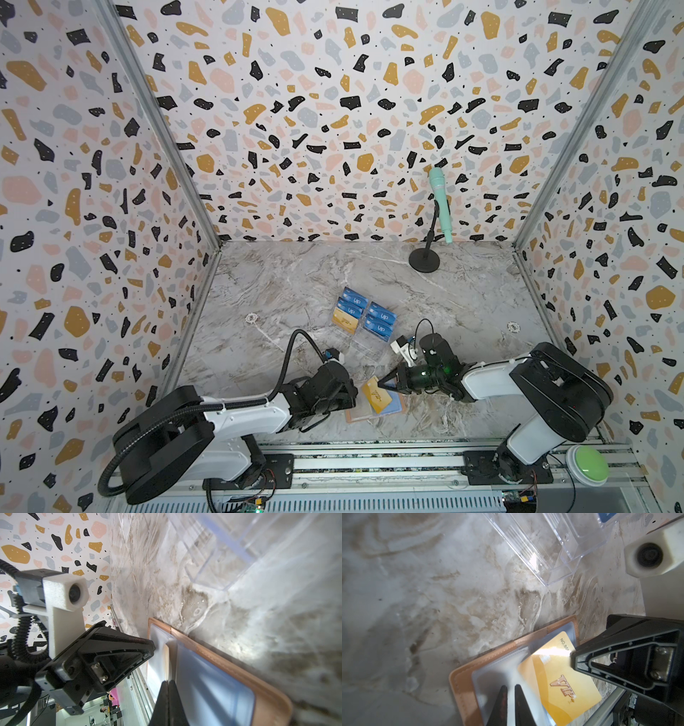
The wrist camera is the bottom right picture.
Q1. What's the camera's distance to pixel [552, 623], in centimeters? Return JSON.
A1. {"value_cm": 14.5}

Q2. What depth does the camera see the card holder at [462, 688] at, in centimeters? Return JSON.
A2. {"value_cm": 8.8}

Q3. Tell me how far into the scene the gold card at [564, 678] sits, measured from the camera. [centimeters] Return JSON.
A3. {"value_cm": 11.7}

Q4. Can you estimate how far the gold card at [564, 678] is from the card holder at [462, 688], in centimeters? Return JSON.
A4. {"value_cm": 9.3}

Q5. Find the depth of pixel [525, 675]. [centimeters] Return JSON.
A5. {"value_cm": 11.5}

